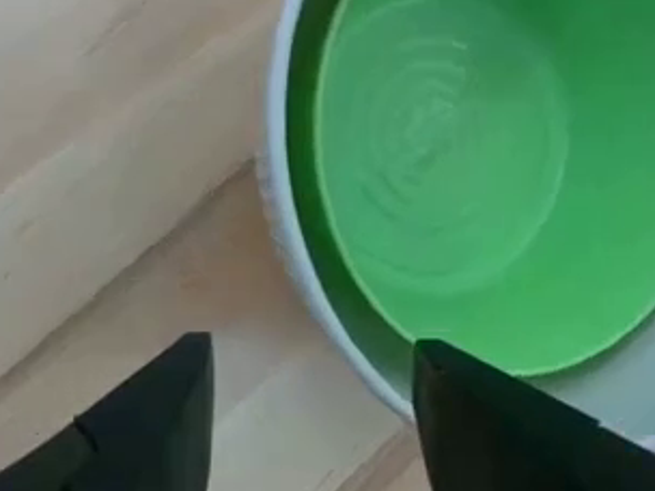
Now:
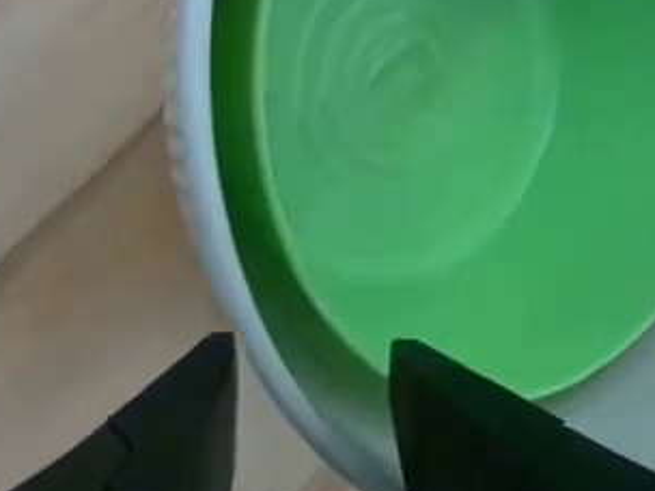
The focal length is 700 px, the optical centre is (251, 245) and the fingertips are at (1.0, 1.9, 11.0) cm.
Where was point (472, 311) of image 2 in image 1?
[499, 314]
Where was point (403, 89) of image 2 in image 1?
[441, 143]
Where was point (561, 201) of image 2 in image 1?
[576, 230]
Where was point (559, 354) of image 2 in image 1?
[567, 341]
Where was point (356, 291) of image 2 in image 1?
[407, 300]
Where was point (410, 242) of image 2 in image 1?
[449, 262]
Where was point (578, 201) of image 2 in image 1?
[590, 230]
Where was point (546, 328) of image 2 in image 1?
[557, 327]
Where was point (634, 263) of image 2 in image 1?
[633, 278]
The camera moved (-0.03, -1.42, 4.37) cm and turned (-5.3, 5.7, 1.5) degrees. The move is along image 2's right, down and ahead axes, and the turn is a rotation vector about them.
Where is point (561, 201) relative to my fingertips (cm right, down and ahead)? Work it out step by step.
In image 1: (576, 230)
Lens distortion: small
Without the rotation = (576, 230) rotated by (5.3, -5.7, -1.5) degrees = (495, 159)
Disparity in x = 495 - 561 = -66 px
Pixels from centre = 495 - 251 = 244 px
Depth = (focal length * move right - pixels from centre * move ahead) / disparity = (700 * (-0.03) - 244 * 4.37) / (-66) = (-21 - 1066.28) / (-66) = -1087.28 / (-66) = 16.5 cm
Right of the camera = (x - centre x) * depth / focal length = (561 - 251) * 16.5 / 700 = 7.3 cm
Down from the camera = (y - centre y) * depth / focal length = (201 - 245) * 16.5 / 700 = -1.0 cm
Offset = (right, down, depth) - fingertips = (7.3, -1.0, 16.5) - (1.0, 1.9, 11.0) = (6.3, -2.9, 5.5) cm
Between the fingers? no
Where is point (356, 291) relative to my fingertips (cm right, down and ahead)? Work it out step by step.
In image 1: (407, 300)
Lens distortion: small
Without the rotation = (407, 300) rotated by (5.3, -5.7, -1.5) degrees = (335, 232)
Disparity in y = 232 - 291 = -59 px
Pixels from centre = 232 - 245 = -13 px
Depth = (focal length * move down - pixels from centre * move ahead) / disparity = (700 * (-1.42) - (-13) * 4.37) / (-59) = (-994 - (-56.81)) / (-59) = -937.19 / (-59) = 15.9 cm
Right of the camera = (x - centre x) * depth / focal length = (356 - 251) * 15.9 / 700 = 2.4 cm
Down from the camera = (y - centre y) * depth / focal length = (291 - 245) * 15.9 / 700 = 1.0 cm
Offset = (right, down, depth) - fingertips = (2.4, 1.0, 15.9) - (1.0, 1.9, 11.0) = (1.4, -0.9, 4.9) cm
Between the fingers? no
